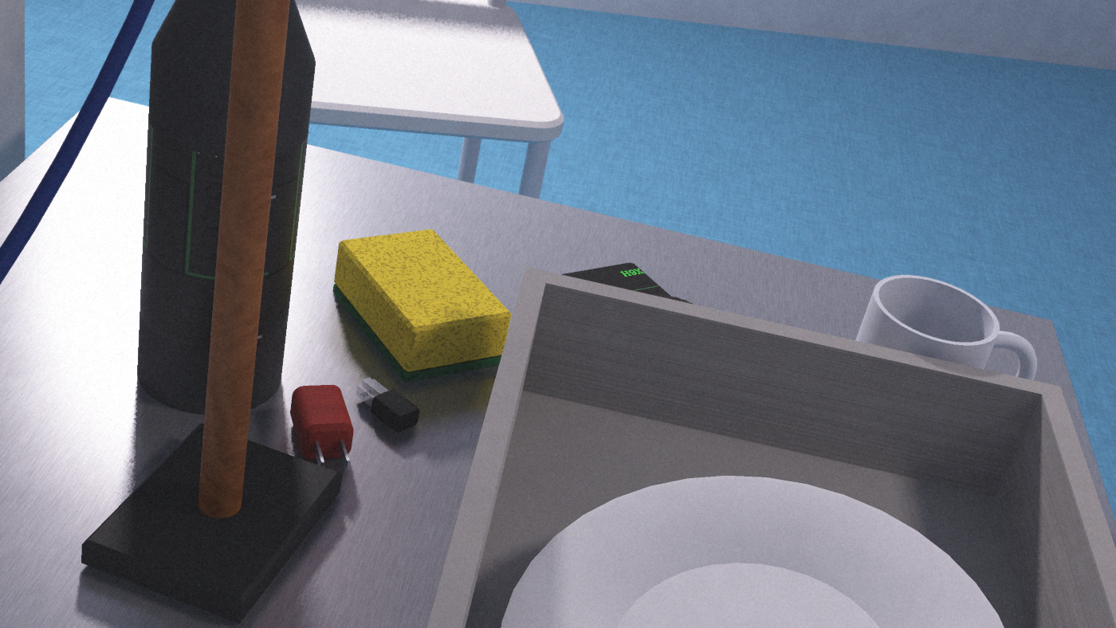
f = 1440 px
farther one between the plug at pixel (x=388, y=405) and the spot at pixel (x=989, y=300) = spot at pixel (x=989, y=300)
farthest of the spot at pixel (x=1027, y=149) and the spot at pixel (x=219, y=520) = spot at pixel (x=1027, y=149)
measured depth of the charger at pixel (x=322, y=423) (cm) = 72.0
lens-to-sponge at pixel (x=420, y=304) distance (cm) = 80.5
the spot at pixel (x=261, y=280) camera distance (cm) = 60.0
